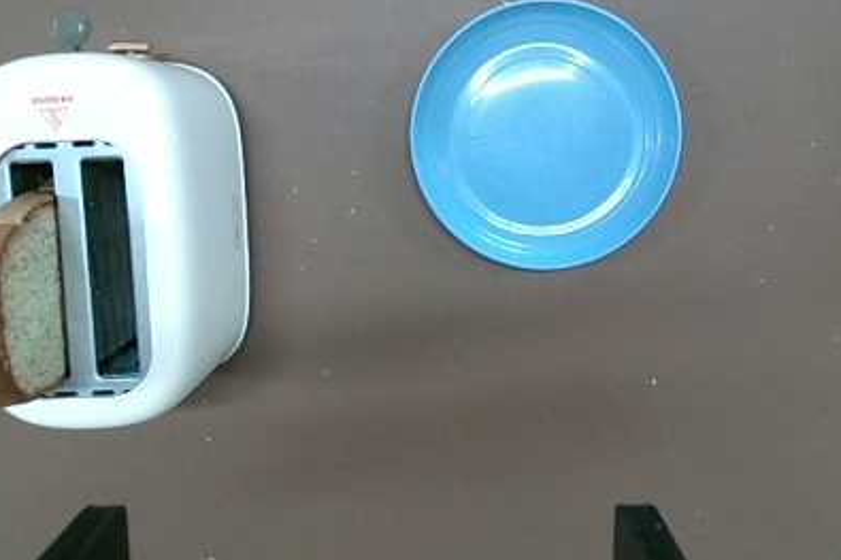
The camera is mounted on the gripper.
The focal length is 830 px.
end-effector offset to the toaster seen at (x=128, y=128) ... 6.3 inches to the left; 3.2 inches up; 12.3 inches forward
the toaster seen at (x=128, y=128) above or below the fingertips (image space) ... above
